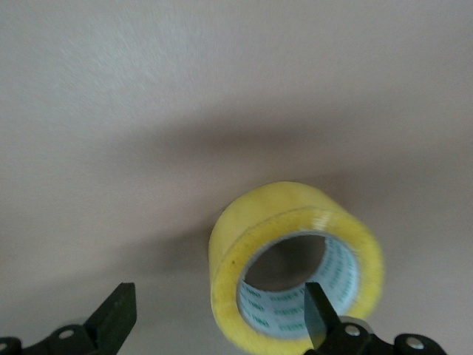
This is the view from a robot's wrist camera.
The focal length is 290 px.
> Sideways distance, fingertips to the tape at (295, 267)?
0.054 meters to the right.
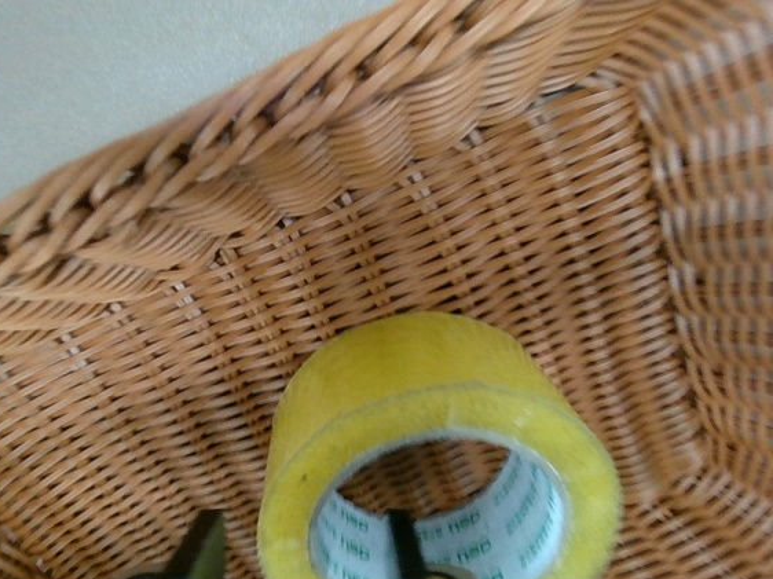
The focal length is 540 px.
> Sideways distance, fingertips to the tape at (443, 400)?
0.039 meters to the right.
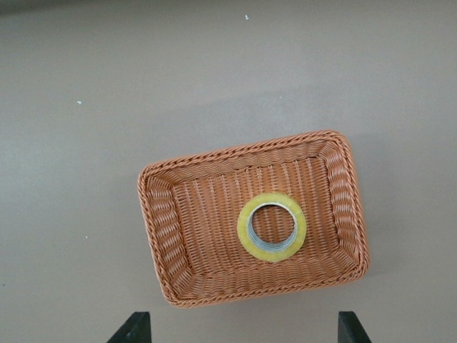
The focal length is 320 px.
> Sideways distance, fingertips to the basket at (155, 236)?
0.166 meters to the left.
